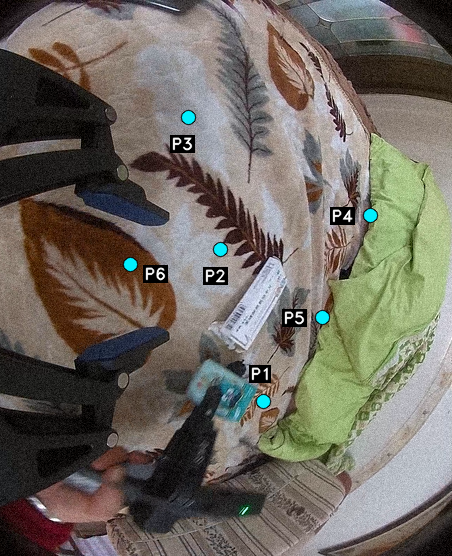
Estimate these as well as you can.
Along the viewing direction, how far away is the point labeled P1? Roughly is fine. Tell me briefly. Looks like 423 millimeters.
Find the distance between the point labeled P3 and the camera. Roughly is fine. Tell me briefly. The point labeled P3 sits about 142 millimeters away.
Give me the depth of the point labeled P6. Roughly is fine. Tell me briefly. About 158 millimeters.
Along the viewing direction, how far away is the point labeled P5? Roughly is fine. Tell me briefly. Roughly 478 millimeters from the viewpoint.
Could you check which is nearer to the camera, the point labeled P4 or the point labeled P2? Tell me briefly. It's the point labeled P2.
